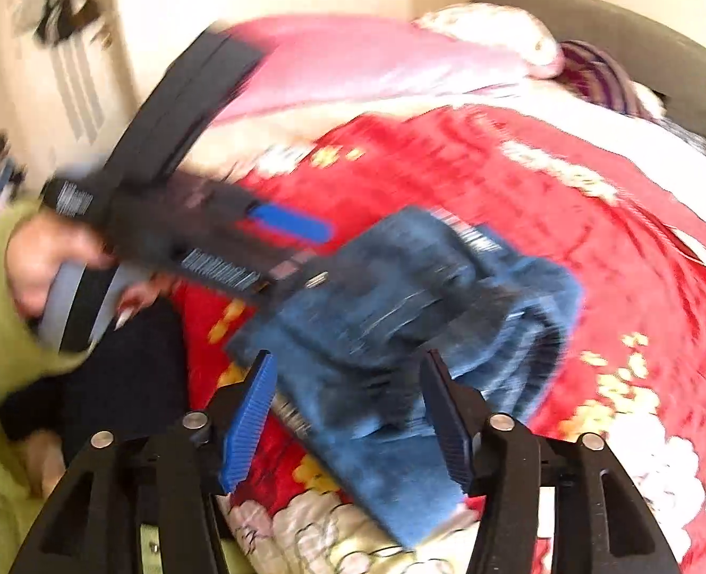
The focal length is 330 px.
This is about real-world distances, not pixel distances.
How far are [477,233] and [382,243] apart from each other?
0.09 m

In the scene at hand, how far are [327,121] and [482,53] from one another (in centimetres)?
55.3

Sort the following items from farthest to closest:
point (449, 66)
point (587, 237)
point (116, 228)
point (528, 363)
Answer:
1. point (449, 66)
2. point (587, 237)
3. point (528, 363)
4. point (116, 228)

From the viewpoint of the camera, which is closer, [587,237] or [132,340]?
[132,340]

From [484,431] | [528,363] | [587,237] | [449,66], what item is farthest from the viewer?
[449,66]

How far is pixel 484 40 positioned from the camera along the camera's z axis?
848mm

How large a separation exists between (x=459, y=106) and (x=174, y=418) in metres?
0.70

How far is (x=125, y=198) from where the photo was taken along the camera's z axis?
0.10 m

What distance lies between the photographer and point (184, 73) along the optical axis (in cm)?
9.3

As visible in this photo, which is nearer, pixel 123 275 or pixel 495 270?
pixel 123 275

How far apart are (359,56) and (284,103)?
0.714ft

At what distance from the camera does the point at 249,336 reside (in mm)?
208

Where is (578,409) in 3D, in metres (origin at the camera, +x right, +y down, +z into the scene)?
(0.155, 0.084, 0.174)

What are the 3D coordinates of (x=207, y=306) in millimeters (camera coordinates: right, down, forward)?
(-125, 17, 263)

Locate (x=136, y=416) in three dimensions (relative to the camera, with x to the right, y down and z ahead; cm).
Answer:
(-16.7, 10.2, 19.9)

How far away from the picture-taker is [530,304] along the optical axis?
162 mm

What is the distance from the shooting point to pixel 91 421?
0.19m

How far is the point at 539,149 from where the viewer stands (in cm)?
46.1

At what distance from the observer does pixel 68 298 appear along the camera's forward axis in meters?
0.14

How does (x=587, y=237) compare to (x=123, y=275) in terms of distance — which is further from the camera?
(x=587, y=237)

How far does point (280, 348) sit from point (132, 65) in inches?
87.31

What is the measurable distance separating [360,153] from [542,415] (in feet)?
1.23

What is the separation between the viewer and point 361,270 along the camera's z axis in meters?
0.24
